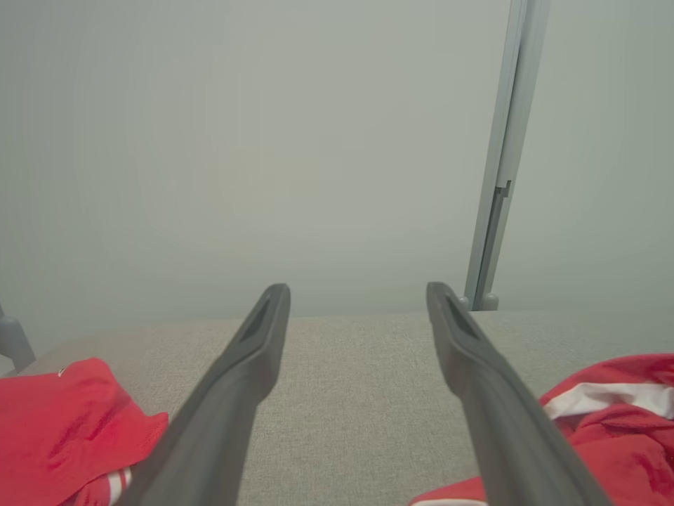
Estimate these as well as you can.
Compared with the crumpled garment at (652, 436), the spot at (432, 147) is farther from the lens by 45.0 centimetres.
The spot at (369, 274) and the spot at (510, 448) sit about 68.4 centimetres from each other.
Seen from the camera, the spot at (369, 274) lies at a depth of 73.9 centimetres.
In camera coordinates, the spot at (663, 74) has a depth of 61.6 centimetres.
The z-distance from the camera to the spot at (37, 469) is 22.3 centimetres.
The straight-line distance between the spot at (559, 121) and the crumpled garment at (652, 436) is 63.3 centimetres.
